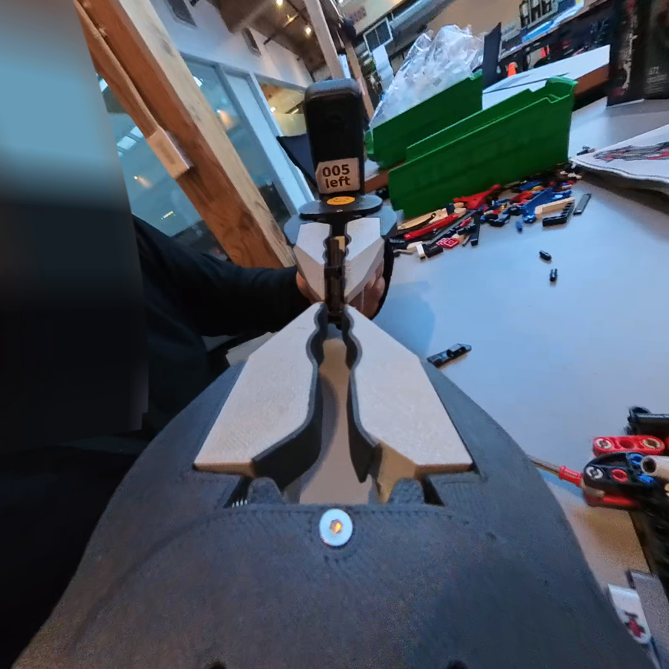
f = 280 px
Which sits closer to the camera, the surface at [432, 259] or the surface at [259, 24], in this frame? The surface at [432, 259]
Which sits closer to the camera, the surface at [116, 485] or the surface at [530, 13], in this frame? The surface at [116, 485]
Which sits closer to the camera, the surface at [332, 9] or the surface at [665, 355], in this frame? The surface at [665, 355]
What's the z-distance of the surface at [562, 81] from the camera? 45.0 cm
